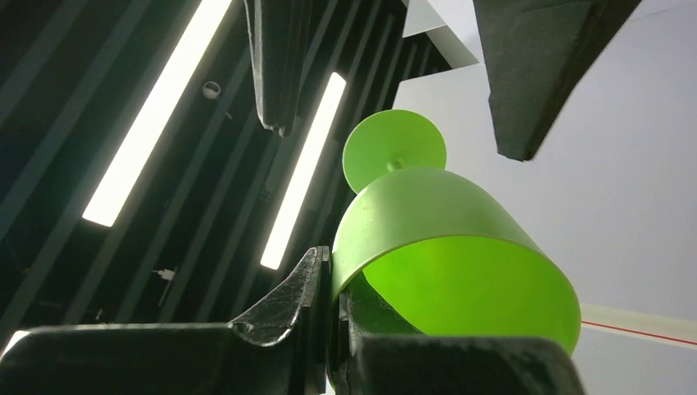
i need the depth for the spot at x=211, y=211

About 2.633 metres.

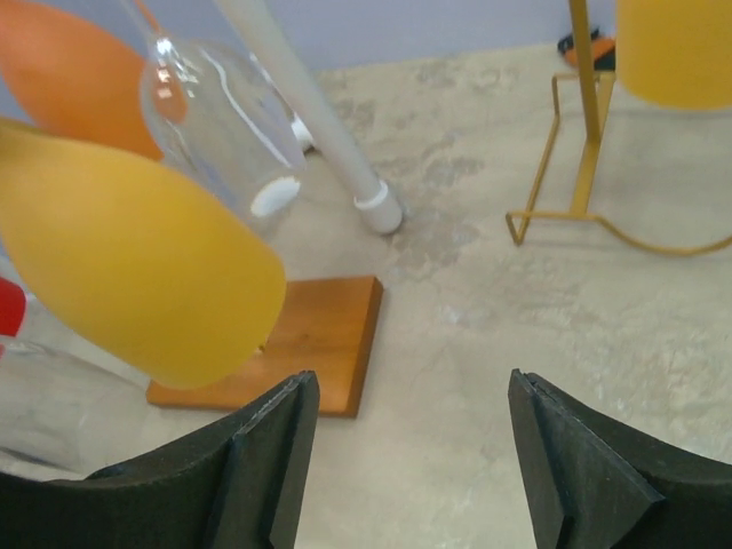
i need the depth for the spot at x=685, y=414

About 0.285 metres.

